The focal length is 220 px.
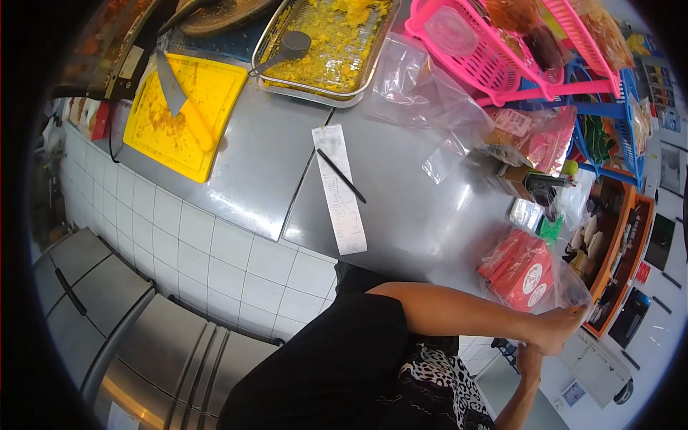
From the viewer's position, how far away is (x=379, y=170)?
1.384ft

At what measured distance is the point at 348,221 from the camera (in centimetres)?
42.2

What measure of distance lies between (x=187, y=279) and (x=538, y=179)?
2179 millimetres

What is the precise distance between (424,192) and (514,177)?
0.220 meters

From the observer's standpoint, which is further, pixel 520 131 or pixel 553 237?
pixel 553 237

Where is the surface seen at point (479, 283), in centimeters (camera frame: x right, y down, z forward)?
(32.4, 20.5, 56.3)

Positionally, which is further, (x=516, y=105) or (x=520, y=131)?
(x=516, y=105)

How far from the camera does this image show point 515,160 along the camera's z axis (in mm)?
334

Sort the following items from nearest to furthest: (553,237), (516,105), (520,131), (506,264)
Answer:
(520,131) < (516,105) < (506,264) < (553,237)

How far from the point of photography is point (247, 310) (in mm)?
1470

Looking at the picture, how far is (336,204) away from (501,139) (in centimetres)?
35.2

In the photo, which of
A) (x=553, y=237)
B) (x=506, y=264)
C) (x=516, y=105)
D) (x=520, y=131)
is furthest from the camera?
(x=553, y=237)

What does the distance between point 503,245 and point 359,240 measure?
0.401m

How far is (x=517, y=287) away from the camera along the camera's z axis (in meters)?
0.420

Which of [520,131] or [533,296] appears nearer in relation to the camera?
[520,131]

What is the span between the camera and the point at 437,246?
50.4 cm

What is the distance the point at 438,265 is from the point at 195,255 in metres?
1.649

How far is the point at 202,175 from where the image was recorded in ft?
1.129

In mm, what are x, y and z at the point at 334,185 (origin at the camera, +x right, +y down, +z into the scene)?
(-64, -54, 411)

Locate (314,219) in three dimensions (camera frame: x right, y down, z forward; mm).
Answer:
(-105, 12, 421)

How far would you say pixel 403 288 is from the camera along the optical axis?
0.925 ft

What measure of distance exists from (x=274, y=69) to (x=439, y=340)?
56.5 centimetres

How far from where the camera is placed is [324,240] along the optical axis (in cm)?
43.1
